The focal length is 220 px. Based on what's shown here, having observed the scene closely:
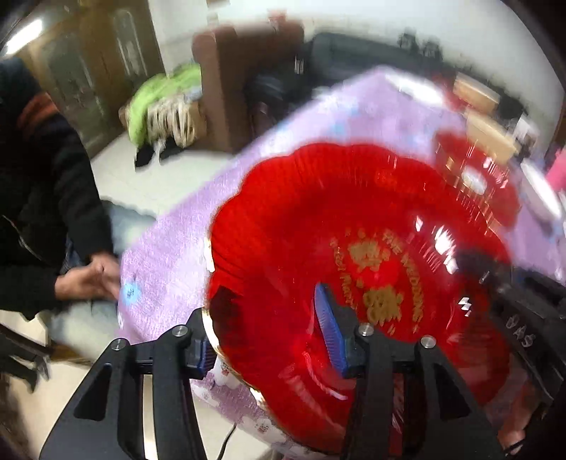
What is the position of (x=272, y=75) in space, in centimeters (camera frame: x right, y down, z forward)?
(0.0, -98.1, 111.6)

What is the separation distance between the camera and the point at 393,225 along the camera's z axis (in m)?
0.16

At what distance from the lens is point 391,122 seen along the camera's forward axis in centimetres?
27.4

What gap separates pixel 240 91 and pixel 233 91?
5.4 centimetres

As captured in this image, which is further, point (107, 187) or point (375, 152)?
point (107, 187)

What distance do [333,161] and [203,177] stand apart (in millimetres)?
1370

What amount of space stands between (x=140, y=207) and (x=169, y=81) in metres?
1.34

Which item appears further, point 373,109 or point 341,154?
point 373,109

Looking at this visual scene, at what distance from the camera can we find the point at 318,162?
0.15 metres

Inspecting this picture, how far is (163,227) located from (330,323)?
0.493 feet

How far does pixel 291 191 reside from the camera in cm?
14.8

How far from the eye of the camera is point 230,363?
68mm

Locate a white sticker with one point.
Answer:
(474, 176)

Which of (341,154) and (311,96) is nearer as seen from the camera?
(341,154)

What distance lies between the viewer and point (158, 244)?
0.519 ft

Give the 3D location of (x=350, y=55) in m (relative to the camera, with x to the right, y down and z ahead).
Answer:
(0.531, -1.197, 1.051)

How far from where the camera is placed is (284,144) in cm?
22.7

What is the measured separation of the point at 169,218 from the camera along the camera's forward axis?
0.17 metres
